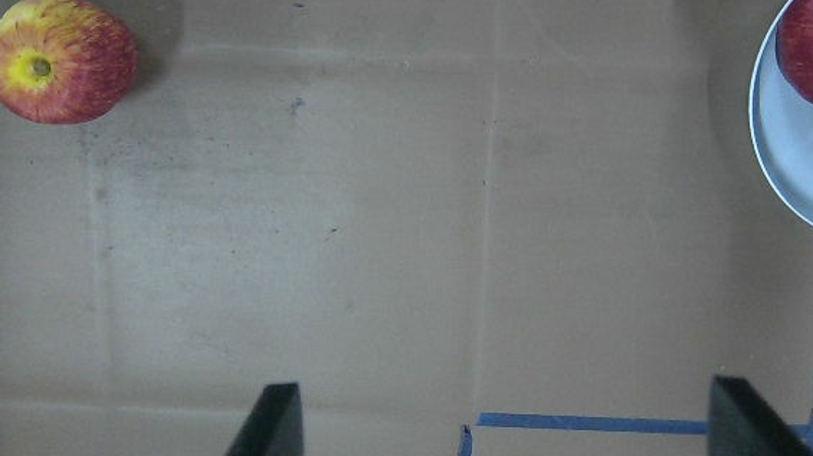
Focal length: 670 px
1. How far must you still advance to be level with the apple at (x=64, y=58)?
About 7.6 inches along the axis.
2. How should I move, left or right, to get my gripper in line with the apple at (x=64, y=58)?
Should be left.
